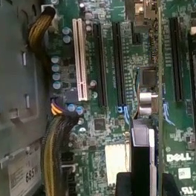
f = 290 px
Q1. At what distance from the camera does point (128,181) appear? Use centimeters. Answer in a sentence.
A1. The distance between the lens and point (128,181) is 14.7 centimeters.

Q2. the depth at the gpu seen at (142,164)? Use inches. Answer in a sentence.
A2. The distance between the lens and the gpu seen at (142,164) is 5.7 inches.

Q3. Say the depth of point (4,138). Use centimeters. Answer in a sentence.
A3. Point (4,138) is at a depth of 21.4 centimeters.

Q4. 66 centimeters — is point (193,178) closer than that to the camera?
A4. Yes

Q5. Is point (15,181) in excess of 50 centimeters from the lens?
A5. No

